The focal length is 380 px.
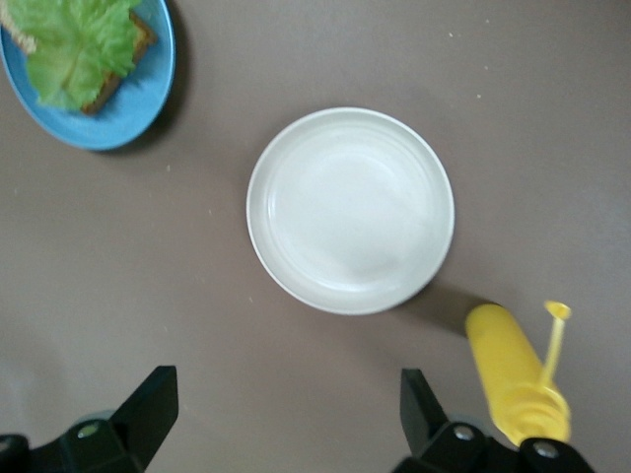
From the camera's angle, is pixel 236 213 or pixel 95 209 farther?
pixel 95 209

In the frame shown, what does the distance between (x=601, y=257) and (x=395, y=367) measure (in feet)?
0.743

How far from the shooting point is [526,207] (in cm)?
35.2

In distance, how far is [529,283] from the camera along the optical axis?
1.207ft

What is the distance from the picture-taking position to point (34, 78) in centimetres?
37.6

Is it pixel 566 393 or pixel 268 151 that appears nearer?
pixel 268 151

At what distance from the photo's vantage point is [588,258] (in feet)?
1.154

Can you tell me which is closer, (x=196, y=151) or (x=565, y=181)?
(x=565, y=181)

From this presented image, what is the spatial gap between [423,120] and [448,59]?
0.055 m

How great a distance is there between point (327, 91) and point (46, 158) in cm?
34.2

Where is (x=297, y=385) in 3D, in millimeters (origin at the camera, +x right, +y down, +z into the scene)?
(-25, 175, 450)

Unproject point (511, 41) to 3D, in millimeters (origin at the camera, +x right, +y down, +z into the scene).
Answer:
(165, -168, 323)

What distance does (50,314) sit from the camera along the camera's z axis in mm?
501

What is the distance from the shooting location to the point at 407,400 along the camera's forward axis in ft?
0.448

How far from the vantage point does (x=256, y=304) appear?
0.435 metres

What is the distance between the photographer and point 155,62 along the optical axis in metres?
0.377

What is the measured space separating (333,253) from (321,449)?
0.834 feet

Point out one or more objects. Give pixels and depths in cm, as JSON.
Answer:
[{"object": "blue plate", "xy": [127, 117], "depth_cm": 39.4}, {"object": "beige plate", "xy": [351, 209], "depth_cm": 38.0}, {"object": "yellow squeeze bottle", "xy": [513, 383], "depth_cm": 25.9}]
